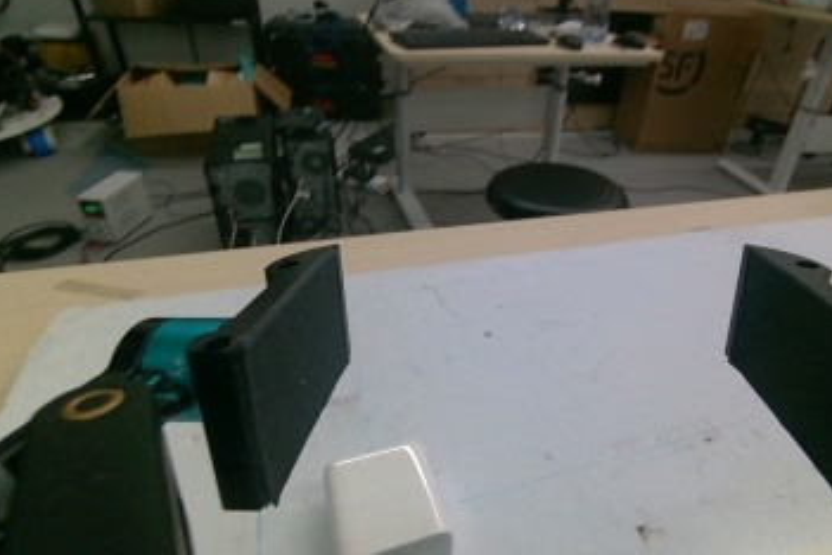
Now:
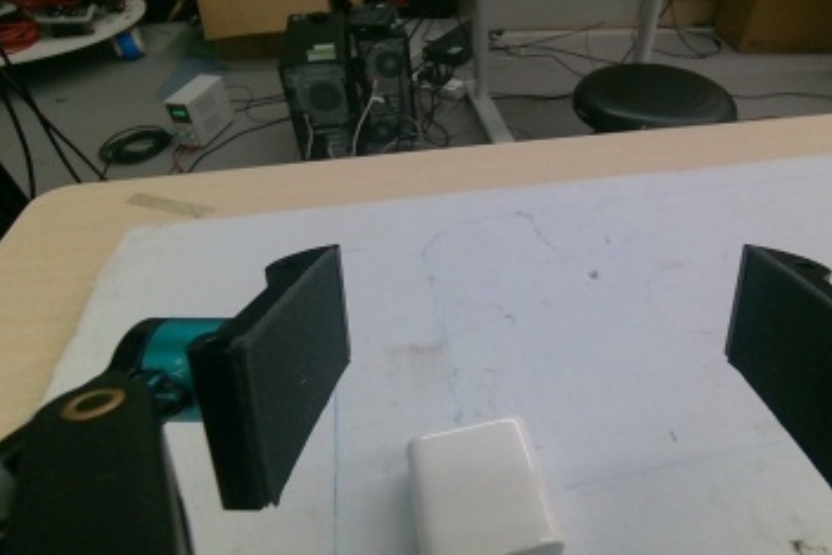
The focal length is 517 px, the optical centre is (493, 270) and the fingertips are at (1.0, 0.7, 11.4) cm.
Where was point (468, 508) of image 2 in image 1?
[373, 512]
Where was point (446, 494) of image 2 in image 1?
[355, 504]
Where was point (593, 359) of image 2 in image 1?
[485, 400]
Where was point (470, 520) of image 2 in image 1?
[374, 521]
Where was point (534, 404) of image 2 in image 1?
[434, 438]
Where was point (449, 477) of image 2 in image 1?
[357, 491]
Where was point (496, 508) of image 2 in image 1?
[396, 511]
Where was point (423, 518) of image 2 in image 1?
[336, 527]
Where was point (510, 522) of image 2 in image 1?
[407, 521]
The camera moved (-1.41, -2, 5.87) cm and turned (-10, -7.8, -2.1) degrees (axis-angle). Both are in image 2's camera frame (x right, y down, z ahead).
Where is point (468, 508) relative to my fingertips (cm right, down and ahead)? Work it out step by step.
Same point in image 1: (373, 512)
Lens distortion: small
Corrected for the turn = (373, 512) rotated by (10, 7.8, 2.1) degrees = (444, 402)
Shift in y = 402 - 508 = -106 px
Pixels from centre = 402 - 270 = 132 px
Depth = (focal length * move down - pixels from centre * move ahead) / shift = (517 * (-2) - 132 * 5.87) / (-106) = (-1034 - 774.84) / (-106) = -1808.84 / (-106) = 17.1 cm
Right of the camera = (x - centre x) * depth / focal length = (468 - 493) * 17.1 / 517 = -0.8 cm
Down from the camera = (y - centre y) * depth / focal length = (508 - 270) * 17.1 / 517 = 7.9 cm
Offset = (right, down, depth) - fingertips = (-0.8, 7.9, 17.1) - (1.0, 0.7, 11.4) = (-1.8, 7.2, 5.7) cm
If I closed now, would that point be between the fingertips? no
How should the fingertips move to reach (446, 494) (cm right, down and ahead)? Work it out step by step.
Same point in image 1: (355, 504)
Lens distortion: small
Corrected for the turn = (355, 504) rotated by (10, 7.8, 2.1) degrees = (428, 394)
Shift in y = 394 - 494 = -100 px
Pixels from centre = 394 - 270 = 124 px
Depth = (focal length * move down - pixels from centre * move ahead) / shift = (517 * (-2) - 124 * 5.87) / (-100) = (-1034 - 727.88) / (-100) = -1761.88 / (-100) = 17.6 cm
Right of the camera = (x - centre x) * depth / focal length = (446 - 493) * 17.6 / 517 = -1.6 cm
Down from the camera = (y - centre y) * depth / focal length = (494 - 270) * 17.6 / 517 = 7.6 cm
Offset = (right, down, depth) - fingertips = (-1.6, 7.6, 17.6) - (1.0, 0.7, 11.4) = (-2.6, 6.9, 6.2) cm
If I closed now, would that point be between the fingertips? no
